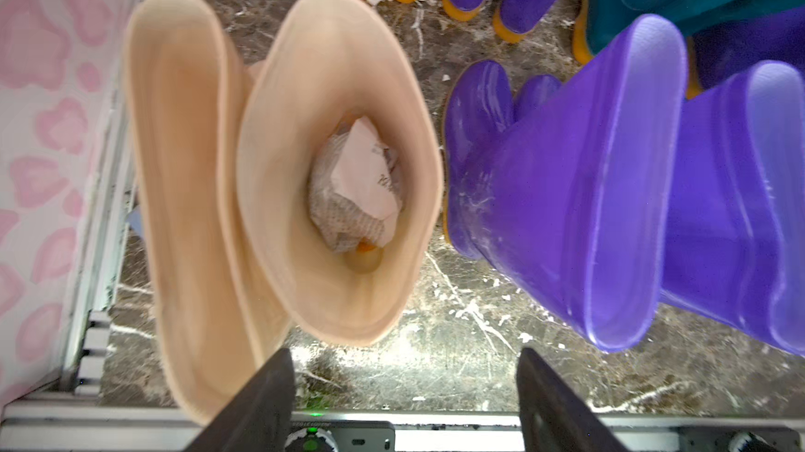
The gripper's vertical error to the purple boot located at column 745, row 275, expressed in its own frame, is 43 millimetres down.
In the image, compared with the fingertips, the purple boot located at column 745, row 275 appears higher.
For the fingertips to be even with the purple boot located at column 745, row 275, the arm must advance 84 millimetres.
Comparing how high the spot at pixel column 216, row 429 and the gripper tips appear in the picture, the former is lower.
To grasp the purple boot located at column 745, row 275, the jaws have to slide right.
